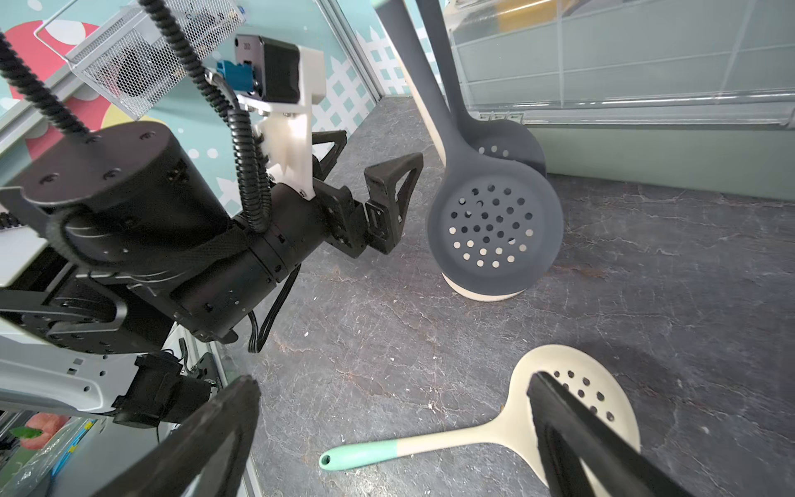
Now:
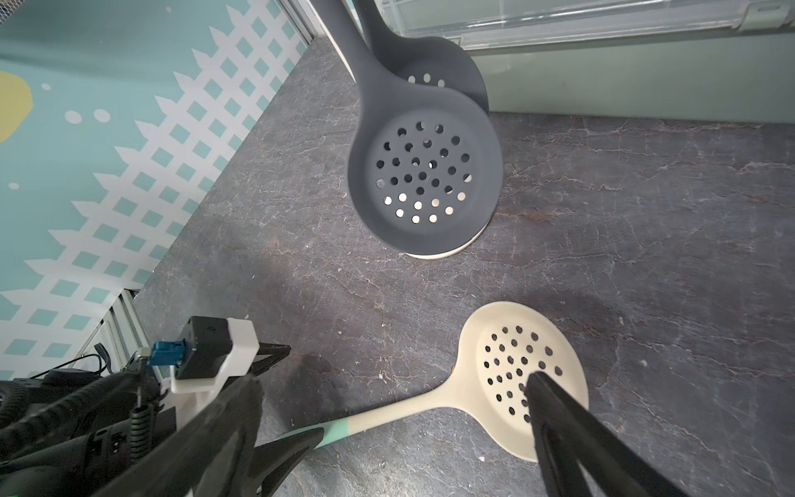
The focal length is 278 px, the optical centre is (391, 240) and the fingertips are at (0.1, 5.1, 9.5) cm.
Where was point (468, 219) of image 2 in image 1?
[527, 268]
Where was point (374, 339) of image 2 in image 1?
[425, 370]
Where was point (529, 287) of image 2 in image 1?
[582, 338]
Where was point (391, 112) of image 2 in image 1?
[468, 175]
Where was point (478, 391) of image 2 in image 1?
[528, 433]
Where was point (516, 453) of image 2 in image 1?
out of view
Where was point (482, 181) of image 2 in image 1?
[542, 237]
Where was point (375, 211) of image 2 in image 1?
[445, 252]
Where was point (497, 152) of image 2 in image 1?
[558, 215]
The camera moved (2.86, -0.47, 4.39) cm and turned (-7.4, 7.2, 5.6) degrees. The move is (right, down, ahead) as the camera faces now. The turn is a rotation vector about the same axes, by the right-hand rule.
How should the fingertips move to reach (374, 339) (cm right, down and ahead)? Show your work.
Match in image 1: (425, 370)
Lens distortion: small
Without the rotation = (425, 370) rotated by (7.4, -7.2, -5.6) degrees = (399, 326)
Parallax in x = 399 − 374 = 25 px
Pixels from centre = 399 − 391 = 8 px
Depth = (focal length × move right − pixels from centre × move ahead) ÷ parallax = (278 × 2.86 − 8 × 4.39) ÷ 25 = (795.08 − 35.12) ÷ 25 = 759.96 ÷ 25 = 30.4 cm
Right of the camera ≈ -1.9 cm
Down from the camera ≈ 10.1 cm
From the fingertips = (right, down, depth) − fingertips = (-1.9, 10.1, 30.4) − (0.1, 5.1, 9.5) = (-2.0, 5.0, 20.9) cm
Between the fingers? no
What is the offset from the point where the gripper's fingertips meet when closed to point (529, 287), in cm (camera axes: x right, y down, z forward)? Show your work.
Match in image 1: (582, 338)
Lens distortion: small
Without the rotation = (582, 338) rotated by (7.4, -7.2, -5.6) degrees = (536, 278)
Parallax in y = 278 − 287 = -9 px, too small to triangulate
Depth by eye ≈ 26.4 cm
Right of the camera ≈ 13.1 cm
Down from the camera ≈ 4.1 cm
From the fingertips = (right, down, depth) − fingertips = (13.1, 4.1, 26.4) − (0.1, 5.1, 9.5) = (13.0, -1.0, 16.9) cm
Between the fingers? no
